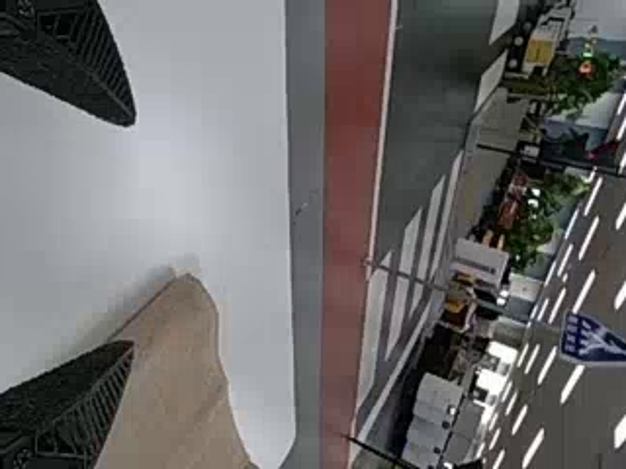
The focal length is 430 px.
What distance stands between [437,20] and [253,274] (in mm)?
3727

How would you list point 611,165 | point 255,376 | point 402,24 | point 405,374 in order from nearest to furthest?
1. point 255,376
2. point 402,24
3. point 611,165
4. point 405,374

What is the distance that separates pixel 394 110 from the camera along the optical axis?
323.5cm

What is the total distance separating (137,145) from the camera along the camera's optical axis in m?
0.327

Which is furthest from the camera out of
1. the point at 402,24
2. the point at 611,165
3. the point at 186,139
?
the point at 611,165

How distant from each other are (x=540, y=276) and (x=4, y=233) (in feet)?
45.985

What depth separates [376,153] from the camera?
315.5cm

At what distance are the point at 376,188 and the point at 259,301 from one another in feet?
9.656

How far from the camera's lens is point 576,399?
6340 millimetres

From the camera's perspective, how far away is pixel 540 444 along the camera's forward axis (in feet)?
23.814

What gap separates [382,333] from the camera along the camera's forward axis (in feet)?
16.832

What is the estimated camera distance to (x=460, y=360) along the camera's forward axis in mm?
9540

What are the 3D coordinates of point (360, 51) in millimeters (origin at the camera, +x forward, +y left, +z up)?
(2436, -274, 1055)

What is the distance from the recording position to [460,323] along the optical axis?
890.2cm

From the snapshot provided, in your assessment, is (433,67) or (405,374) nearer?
(433,67)

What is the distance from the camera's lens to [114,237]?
1.101ft

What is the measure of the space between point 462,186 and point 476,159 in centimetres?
81.0

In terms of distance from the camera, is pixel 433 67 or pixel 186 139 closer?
pixel 186 139

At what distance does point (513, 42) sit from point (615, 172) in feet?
11.135

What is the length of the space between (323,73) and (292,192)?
62.1 cm

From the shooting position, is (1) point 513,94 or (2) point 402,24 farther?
(1) point 513,94

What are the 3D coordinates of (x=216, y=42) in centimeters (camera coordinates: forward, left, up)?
(35.5, 8.2, 16.4)

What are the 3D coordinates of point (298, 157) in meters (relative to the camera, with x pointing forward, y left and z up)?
(2.152, 0.077, 0.392)
